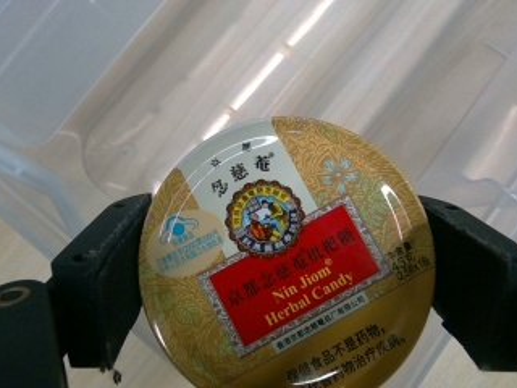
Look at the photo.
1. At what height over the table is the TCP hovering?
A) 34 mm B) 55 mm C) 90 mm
C
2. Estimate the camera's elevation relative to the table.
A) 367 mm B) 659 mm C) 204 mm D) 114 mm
C
